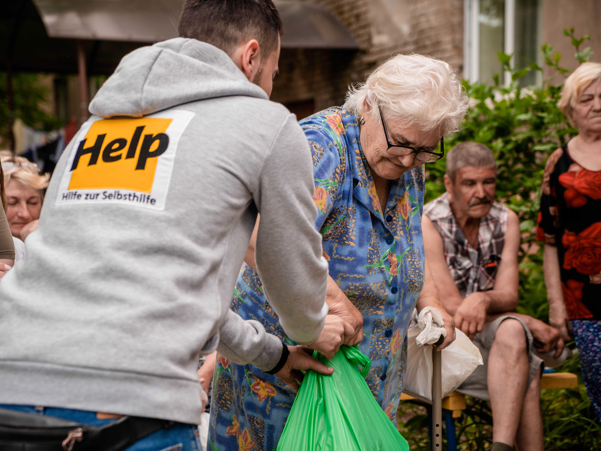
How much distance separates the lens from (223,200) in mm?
1210

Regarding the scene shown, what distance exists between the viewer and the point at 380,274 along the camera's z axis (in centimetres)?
197

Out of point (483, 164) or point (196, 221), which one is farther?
point (483, 164)

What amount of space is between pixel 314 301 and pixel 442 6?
659cm

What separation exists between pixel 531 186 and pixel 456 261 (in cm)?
113

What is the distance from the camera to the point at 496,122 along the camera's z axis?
4394 millimetres

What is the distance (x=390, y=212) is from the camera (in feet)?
6.89

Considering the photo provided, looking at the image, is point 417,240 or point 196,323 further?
point 417,240

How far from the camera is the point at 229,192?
122 cm

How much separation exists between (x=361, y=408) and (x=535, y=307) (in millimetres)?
2972

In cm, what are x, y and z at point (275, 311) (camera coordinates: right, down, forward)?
(-7, 22, 155)

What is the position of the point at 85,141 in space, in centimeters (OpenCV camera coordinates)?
(-46, -18, 129)

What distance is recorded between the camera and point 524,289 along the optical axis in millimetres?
4453

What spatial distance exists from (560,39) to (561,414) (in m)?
3.69

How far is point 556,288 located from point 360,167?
79.7 inches

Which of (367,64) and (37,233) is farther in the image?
(367,64)

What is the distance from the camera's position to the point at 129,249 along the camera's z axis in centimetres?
114

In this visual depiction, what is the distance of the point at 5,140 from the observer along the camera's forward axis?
1646 cm

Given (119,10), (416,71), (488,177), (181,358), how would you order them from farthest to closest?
(119,10), (488,177), (416,71), (181,358)

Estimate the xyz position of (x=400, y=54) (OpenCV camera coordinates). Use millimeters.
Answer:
(363, -624, 2167)

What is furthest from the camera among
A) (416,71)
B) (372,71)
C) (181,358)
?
(372,71)

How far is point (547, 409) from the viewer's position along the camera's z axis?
3.84 m

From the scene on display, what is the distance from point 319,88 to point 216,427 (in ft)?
25.2
